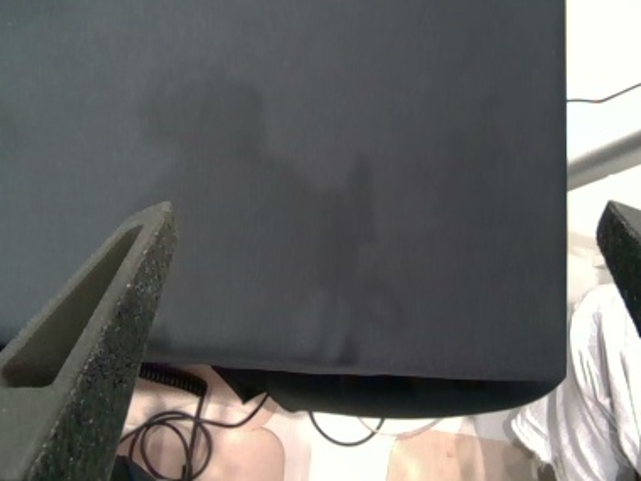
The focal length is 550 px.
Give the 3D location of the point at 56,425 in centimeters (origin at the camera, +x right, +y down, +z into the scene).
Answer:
(-3.4, 2.4, 7.2)

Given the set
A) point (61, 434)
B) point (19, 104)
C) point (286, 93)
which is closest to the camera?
point (61, 434)

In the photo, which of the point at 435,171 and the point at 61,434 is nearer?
the point at 61,434

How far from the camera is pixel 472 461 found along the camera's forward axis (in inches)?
44.51

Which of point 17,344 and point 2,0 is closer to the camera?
point 17,344

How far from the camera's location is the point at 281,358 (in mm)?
295

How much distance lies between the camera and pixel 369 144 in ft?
1.080

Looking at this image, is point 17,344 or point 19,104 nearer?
point 17,344

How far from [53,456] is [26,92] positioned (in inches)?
10.17

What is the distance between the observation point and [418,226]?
12.97 inches

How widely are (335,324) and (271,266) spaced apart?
0.048 metres

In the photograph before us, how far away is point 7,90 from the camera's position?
0.277 metres

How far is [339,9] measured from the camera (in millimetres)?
339

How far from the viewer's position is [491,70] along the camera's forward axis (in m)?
0.363

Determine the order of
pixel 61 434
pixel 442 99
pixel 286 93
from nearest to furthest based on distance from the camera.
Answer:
pixel 61 434 < pixel 286 93 < pixel 442 99

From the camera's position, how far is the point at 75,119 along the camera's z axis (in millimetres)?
284

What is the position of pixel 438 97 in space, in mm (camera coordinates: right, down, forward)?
(76, -91, 348)

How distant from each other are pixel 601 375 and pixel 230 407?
2.076ft

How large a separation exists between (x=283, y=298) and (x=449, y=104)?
0.540ft

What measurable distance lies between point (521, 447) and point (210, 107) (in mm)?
1118

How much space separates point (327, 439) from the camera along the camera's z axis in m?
1.053

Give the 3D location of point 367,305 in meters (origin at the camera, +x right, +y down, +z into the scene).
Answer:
(0.027, 0.037, 0.312)

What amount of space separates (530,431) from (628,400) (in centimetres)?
23.4
